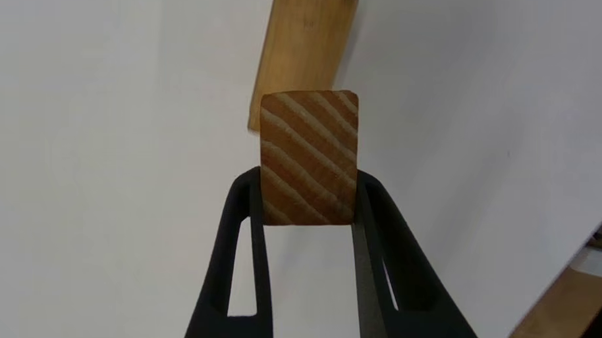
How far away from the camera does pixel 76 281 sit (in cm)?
29.6

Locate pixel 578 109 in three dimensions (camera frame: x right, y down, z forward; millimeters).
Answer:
(129, -27, 207)

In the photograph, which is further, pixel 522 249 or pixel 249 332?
pixel 522 249

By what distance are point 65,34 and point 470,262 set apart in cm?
25.4

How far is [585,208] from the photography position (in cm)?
23.0

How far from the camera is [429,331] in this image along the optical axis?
7.4 cm

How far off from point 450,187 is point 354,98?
14.3 centimetres

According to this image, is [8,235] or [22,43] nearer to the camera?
[22,43]

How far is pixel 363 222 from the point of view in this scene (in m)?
0.100

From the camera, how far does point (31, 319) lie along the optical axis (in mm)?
322

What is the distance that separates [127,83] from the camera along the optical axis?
0.725 ft

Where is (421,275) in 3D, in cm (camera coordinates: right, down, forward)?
(2.5, 2.2, 8.8)

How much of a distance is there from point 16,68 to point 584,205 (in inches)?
12.21

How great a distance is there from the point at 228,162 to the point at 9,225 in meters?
0.168

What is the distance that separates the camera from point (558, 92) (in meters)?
0.204

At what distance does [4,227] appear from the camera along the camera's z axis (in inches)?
10.94

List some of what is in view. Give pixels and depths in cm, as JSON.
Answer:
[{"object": "triangular block", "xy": [309, 156], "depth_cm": 11.0}, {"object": "arched block", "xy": [305, 45], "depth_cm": 16.0}]

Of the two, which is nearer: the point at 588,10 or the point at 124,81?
the point at 588,10
